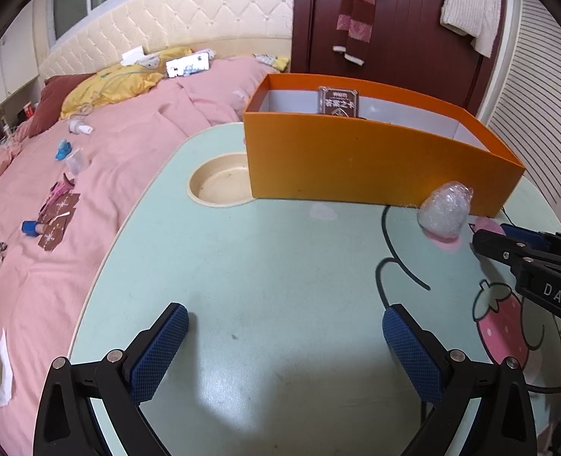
What's the distance from my viewpoint to point (x=361, y=46)?
0.554 m
What's the distance from my viewpoint to the pink bed seen at (x=116, y=145)?
0.344 m
What's the distance from my viewpoint to point (x=406, y=97)?
0.204 m
